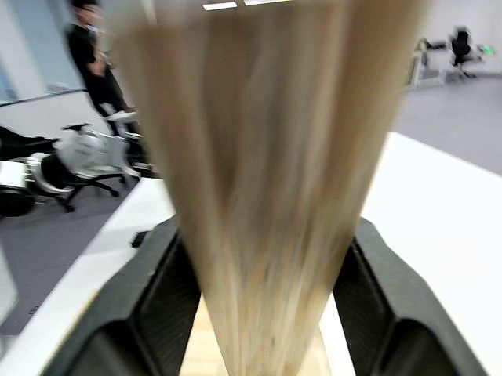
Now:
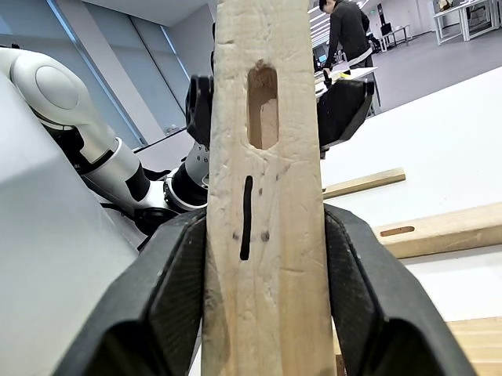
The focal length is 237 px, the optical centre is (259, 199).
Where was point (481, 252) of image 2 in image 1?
hidden
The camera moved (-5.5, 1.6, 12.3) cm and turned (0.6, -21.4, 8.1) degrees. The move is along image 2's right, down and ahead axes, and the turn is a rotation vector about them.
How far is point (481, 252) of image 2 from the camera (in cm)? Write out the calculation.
Match in image 1: hidden, so can't triangulate
Depth: about 20.1 cm
